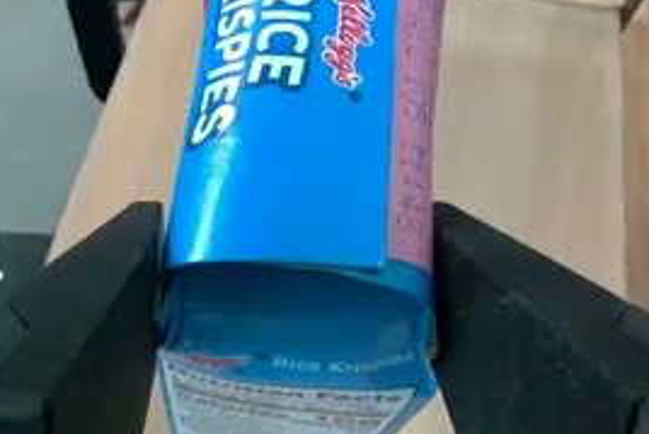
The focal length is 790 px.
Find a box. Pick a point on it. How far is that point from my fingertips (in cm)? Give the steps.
Where the fingertips would meet: at (300, 241), depth ≈ 11.0 cm
Box: at (296, 313), depth ≈ 9.4 cm
Forward = object depth - fingertip depth = 9.4 - 11.0 = -1.6 cm
Right of the fingertips ≈ -0.2 cm
Down from the fingertips ≈ 0.6 cm
Straight-line distance = sqrt(forward^2 + right^2 + down^2) = sqrt((-1.6)^2 + (-0.2)^2 + 0.6^2) = 1.7 cm
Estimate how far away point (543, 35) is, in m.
0.320
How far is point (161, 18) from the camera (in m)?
0.334
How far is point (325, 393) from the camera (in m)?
0.106
